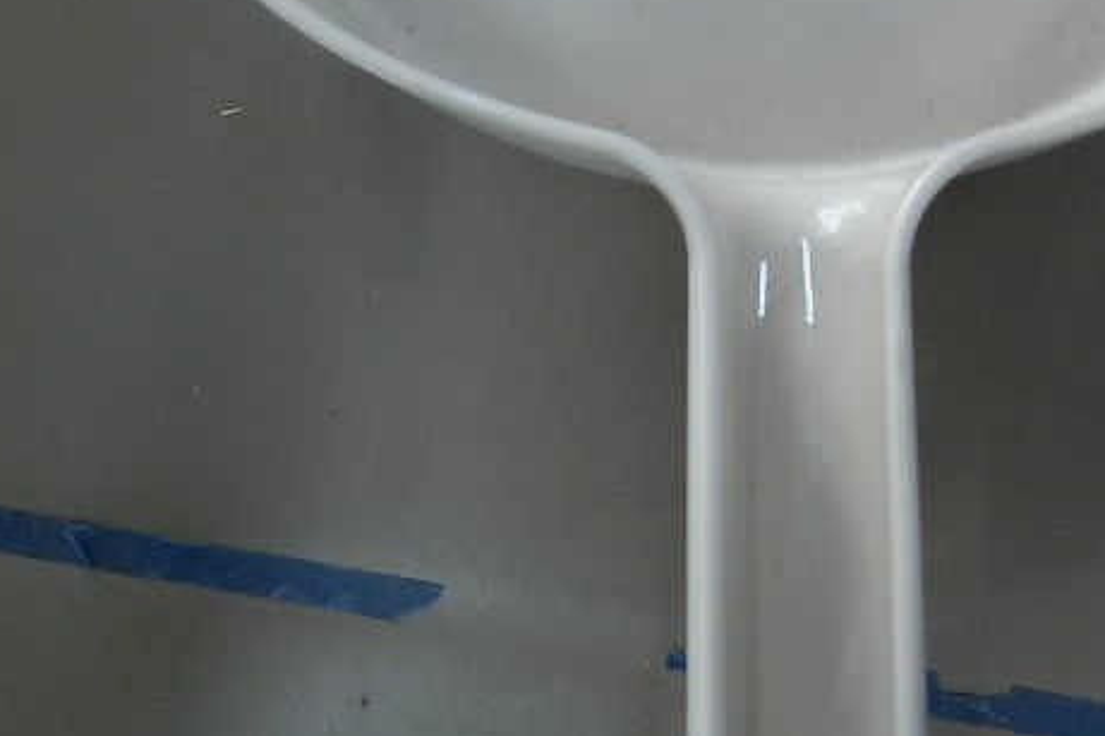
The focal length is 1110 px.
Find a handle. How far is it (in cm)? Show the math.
Pixel: (806, 682)
Edge pixels: (692, 591), (920, 586)
Apparent size = √((920 − 692)² + (591 − 586)²) = 228 px
True size ≈ 3.2 cm
Distance = focal length × true size ÷ apparent size = 1110 × 3.2 ÷ 228 = 15.6 cm
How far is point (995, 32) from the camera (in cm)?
22.5
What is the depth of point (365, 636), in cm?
24.5
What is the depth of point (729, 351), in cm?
16.7
